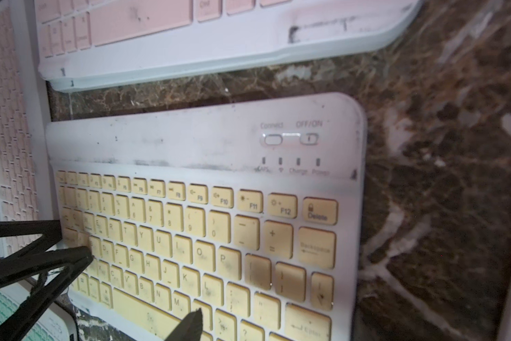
Q1. Does the direction the gripper faces take it within 4 centimeters of the yellow keyboard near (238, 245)?
A1. Yes.

Q2. How much farther forward along the gripper's pointing direction is the yellow keyboard than the fingertips? Reply in plain English.
A2. 2.6 centimeters forward.

